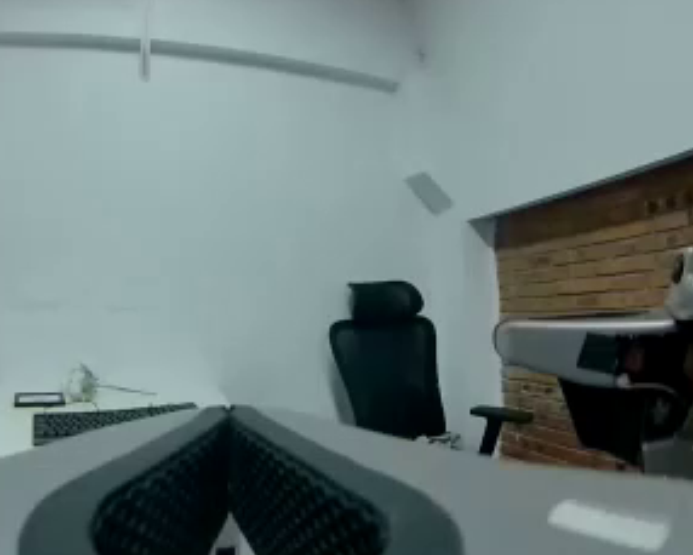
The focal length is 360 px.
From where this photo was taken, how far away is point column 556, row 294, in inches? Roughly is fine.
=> Around 60 inches
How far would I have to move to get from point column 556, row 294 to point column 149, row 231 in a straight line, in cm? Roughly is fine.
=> Around 162 centimetres
